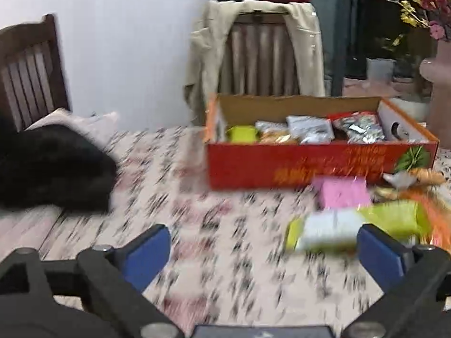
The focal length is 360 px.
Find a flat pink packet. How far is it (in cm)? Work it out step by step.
Pixel: (341, 191)
Edge pixels: (317, 192), (369, 192)
Size in pixels = 369 − 317 = 52 px
Real size ≈ 6.8 cm
Depth = focal length × real size / size in pixels = 360 × 6.8 / 52 = 47.1 cm
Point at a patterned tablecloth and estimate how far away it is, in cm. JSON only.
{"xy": [194, 221], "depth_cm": 40.3}
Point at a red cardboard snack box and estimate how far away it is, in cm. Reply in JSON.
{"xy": [320, 166], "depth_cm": 46.2}
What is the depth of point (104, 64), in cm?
171.3
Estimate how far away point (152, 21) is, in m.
1.741
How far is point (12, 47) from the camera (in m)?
0.749
